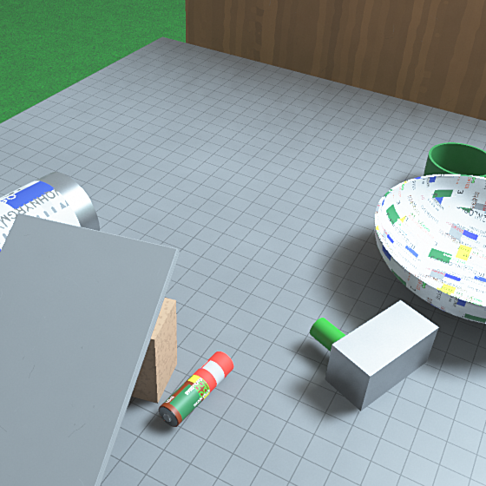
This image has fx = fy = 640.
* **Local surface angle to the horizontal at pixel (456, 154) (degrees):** 89 deg
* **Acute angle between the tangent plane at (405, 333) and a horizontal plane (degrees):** 0 deg
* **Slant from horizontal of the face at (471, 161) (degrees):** 88 deg
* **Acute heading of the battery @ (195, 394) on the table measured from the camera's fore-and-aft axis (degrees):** 33 deg
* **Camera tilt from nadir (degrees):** 52 deg
